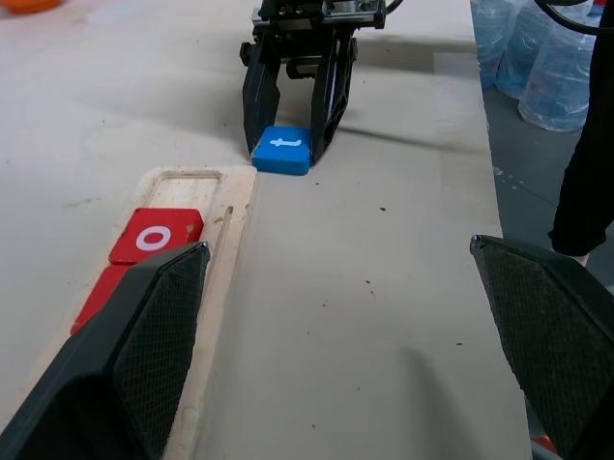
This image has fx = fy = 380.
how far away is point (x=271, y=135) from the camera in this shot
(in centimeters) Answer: Roughly 21 centimeters from the viewpoint.
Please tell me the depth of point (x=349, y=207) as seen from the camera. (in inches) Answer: Looks like 7 inches.
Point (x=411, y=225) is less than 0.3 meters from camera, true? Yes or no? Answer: Yes
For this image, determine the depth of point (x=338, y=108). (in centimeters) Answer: Looks like 22 centimeters.
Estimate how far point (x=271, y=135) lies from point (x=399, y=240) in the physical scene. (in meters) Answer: About 0.09 meters.
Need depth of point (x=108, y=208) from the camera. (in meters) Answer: Roughly 0.19 meters from the viewpoint.
